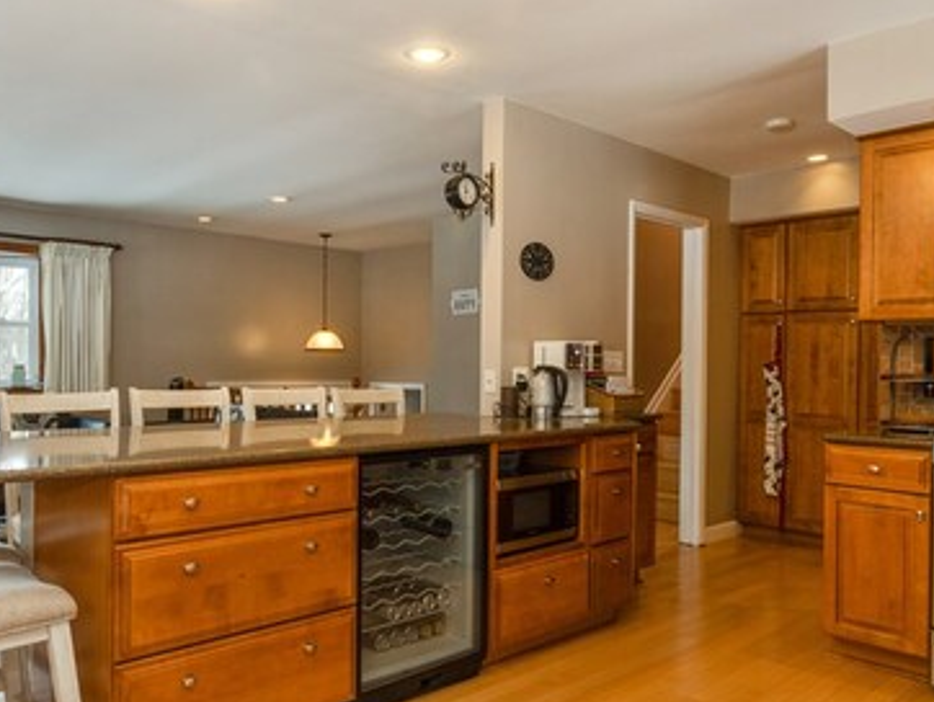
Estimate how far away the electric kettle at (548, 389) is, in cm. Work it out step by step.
Opposite edges: (549, 364), (549, 421)
Physical span ≈ 26.2 cm
Span in the image = 421 - 364 = 57 px
Focal length ≈ 810 px
Distance = focal length · physical span / span in the image = 810 · 26.2 / 57 = 372.3 cm
